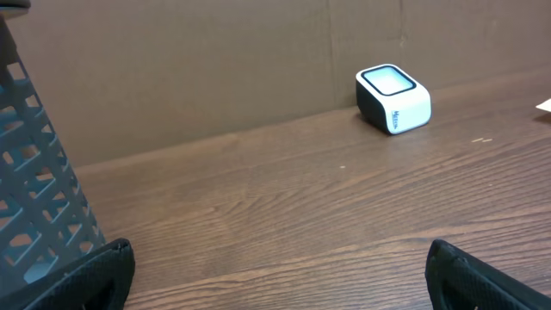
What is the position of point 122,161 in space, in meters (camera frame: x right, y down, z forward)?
(-0.338, 0.012, 0.609)

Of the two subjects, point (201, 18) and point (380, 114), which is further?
point (201, 18)

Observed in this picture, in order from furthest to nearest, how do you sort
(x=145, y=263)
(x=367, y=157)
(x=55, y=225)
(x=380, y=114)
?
1. (x=380, y=114)
2. (x=367, y=157)
3. (x=145, y=263)
4. (x=55, y=225)

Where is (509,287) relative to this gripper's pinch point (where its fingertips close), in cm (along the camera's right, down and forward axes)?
(5.5, -0.3, -3.1)

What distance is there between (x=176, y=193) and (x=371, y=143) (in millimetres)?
335

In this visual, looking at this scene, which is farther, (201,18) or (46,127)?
(201,18)

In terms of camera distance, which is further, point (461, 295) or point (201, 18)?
point (201, 18)

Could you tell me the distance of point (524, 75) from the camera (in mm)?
588

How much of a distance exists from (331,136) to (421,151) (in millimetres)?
155

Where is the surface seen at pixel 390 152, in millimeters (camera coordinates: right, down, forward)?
(178, -5, 438)

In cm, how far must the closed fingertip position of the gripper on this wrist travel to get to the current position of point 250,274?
22.0

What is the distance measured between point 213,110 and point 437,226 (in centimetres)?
47.8

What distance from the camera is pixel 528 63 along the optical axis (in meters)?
0.61

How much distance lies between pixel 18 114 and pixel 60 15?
0.46m

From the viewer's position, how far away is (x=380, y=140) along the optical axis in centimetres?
47.5

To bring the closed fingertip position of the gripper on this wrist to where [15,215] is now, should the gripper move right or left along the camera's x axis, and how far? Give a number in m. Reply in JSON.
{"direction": "left", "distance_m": 0.164}

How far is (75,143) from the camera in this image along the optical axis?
0.64m

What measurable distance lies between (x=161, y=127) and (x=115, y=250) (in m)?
0.59

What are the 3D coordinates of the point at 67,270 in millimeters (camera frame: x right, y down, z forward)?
(-54, 29, 71)

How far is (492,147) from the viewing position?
0.40m

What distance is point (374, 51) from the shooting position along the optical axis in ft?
1.89

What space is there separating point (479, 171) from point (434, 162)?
5.4 cm

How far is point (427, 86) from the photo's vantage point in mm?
618

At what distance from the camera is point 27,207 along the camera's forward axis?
18.4 centimetres

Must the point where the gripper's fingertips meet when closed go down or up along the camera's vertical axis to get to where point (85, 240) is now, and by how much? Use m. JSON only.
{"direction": "down", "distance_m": 0.038}

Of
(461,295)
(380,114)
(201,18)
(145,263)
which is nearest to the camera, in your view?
(461,295)

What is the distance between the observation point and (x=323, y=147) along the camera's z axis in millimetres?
492
